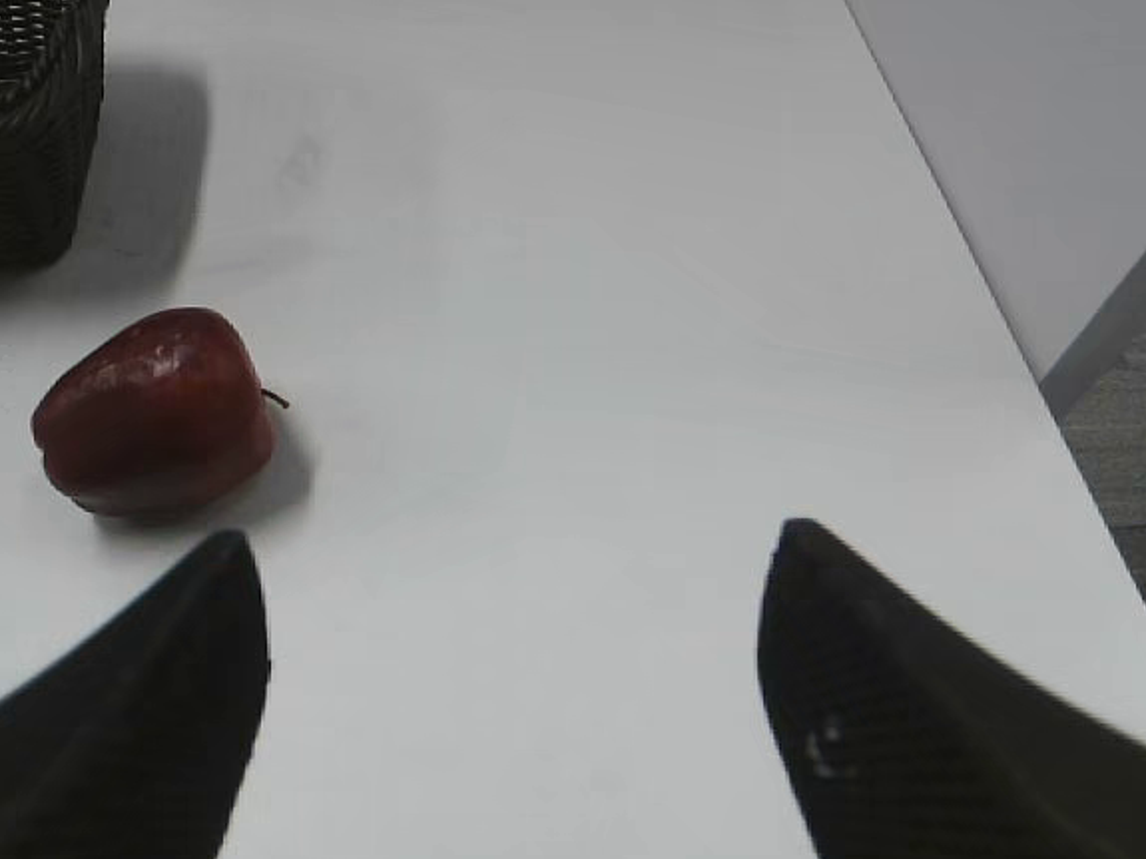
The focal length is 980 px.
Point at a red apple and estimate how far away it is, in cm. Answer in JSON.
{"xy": [156, 425], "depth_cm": 32.9}
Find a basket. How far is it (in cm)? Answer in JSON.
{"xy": [4, 36], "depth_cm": 49.3}
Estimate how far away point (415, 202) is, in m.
0.482
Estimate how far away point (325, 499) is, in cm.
38.0
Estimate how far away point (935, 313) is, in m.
0.455
